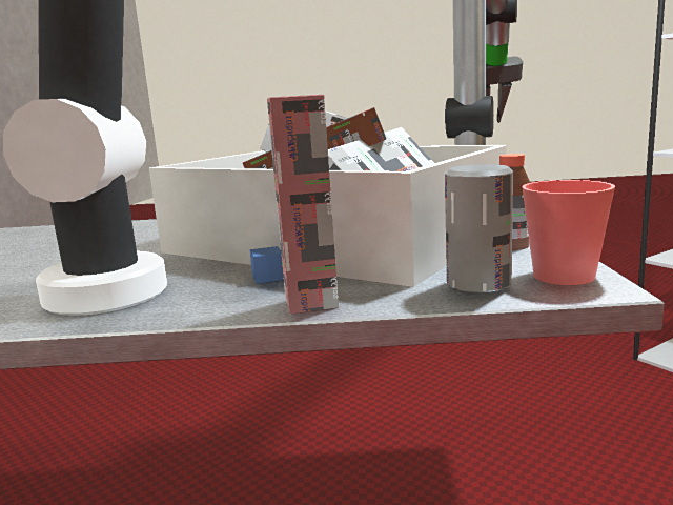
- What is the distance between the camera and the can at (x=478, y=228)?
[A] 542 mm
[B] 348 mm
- A
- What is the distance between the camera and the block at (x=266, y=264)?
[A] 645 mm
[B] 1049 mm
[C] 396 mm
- A
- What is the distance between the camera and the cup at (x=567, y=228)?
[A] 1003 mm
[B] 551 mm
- B
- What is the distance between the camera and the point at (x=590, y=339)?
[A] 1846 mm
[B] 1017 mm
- A
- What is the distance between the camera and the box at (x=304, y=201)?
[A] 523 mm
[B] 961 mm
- A
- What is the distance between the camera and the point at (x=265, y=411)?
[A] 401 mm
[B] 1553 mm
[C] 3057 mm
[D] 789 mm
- B
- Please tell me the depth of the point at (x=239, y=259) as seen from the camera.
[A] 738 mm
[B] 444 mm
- A
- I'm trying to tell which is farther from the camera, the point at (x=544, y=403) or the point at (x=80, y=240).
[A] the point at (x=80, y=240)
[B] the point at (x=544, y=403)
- B
